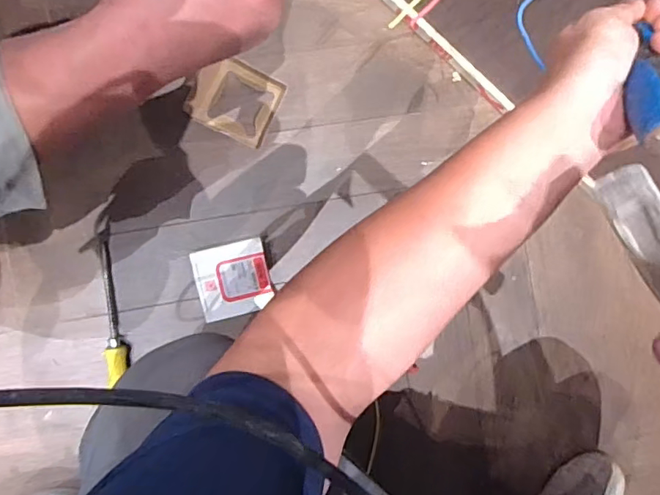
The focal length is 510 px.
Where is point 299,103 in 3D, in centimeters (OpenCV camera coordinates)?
(-4.3, -20.3, 71.6)

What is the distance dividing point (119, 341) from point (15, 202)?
400 mm

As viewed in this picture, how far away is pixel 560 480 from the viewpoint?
764 mm

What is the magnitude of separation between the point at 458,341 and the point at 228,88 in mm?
488

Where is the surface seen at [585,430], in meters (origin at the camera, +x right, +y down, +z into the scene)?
(0.390, 0.279, 0.777)

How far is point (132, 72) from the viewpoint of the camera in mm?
303

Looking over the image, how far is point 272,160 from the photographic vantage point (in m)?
0.71

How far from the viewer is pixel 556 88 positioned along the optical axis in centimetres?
32.6

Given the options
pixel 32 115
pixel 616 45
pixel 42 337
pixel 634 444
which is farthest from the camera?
pixel 634 444

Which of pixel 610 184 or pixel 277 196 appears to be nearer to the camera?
pixel 610 184

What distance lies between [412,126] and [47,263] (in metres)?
0.55

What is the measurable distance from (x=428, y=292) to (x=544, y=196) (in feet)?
0.32

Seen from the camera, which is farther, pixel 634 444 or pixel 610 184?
pixel 634 444

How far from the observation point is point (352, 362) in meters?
0.33

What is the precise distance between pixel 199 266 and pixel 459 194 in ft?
1.43

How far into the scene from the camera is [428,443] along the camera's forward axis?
75.2cm

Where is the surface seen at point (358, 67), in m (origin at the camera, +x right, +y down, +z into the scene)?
(0.041, -0.258, 0.726)

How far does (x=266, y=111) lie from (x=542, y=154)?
0.47 metres

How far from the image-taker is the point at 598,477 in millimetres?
749

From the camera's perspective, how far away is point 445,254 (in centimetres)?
32.6

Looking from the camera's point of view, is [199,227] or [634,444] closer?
[199,227]

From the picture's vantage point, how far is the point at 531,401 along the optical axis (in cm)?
77.4

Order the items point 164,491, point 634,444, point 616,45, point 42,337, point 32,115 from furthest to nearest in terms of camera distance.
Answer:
point 634,444 → point 42,337 → point 616,45 → point 32,115 → point 164,491
